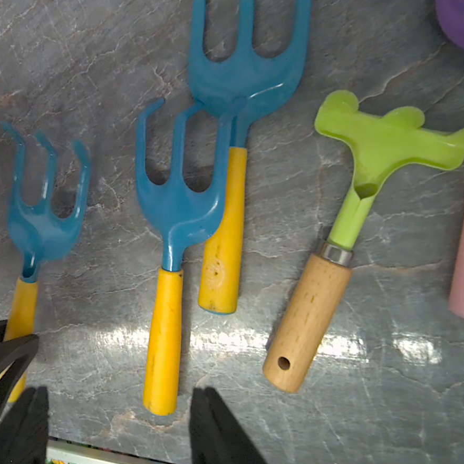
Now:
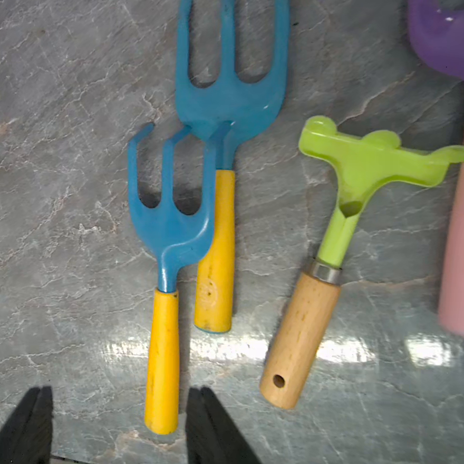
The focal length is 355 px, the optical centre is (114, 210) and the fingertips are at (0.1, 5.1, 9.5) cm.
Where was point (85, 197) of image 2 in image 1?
[89, 174]
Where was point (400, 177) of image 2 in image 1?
[418, 159]
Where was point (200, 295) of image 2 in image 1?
[206, 275]
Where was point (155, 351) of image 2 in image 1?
[156, 331]
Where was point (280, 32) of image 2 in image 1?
[302, 5]
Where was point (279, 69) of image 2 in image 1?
[299, 44]
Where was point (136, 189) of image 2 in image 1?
[144, 165]
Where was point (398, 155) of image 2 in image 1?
[418, 136]
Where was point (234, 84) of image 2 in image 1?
[250, 58]
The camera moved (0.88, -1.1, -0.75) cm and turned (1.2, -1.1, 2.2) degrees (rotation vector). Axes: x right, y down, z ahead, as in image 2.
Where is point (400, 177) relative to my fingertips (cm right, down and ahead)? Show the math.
In image 1: (418, 159)
Lens distortion: small
With the camera's turn undone = (418, 159) rotated by (-1.2, 1.1, -2.2) degrees = (427, 154)
Parallax in x = 427 - 400 = 27 px
Pixels from centre = 427 - 114 = 313 px
Depth = (focal length * move right - pixels from centre * move ahead) / parallax = (355 * 0.88 - 313 * (-0.75)) / 27 = (312.4 - (-234.75)) / 27 = 547.15 / 27 = 20.3 cm
Right of the camera: about 16.4 cm
Down from the camera: about -1.7 cm
Offset = (right, down, depth) - fingertips = (16.4, -1.7, 20.3) - (0.1, 5.1, 9.5) = (16.3, -6.8, 10.8) cm
Is that point where the fingertips would close? no
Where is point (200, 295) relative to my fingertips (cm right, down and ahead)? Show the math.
In image 1: (206, 275)
Lens distortion: small
With the camera's turn undone = (206, 275) rotated by (-1.2, 1.1, -2.2) degrees = (216, 279)
Parallax in x = 216 - 200 = 16 px
Pixels from centre = 216 - 114 = 102 px
Depth = (focal length * move right - pixels from centre * move ahead) / parallax = (355 * 0.88 - 102 * (-0.75)) / 16 = (312.4 - (-76.5)) / 16 = 388.9 / 16 = 24.3 cm
Right of the camera: about 5.8 cm
Down from the camera: about 5.4 cm
Offset = (right, down, depth) - fingertips = (5.8, 5.4, 24.3) - (0.1, 5.1, 9.5) = (5.7, 0.3, 14.8) cm
Is that point where the fingertips would close? no
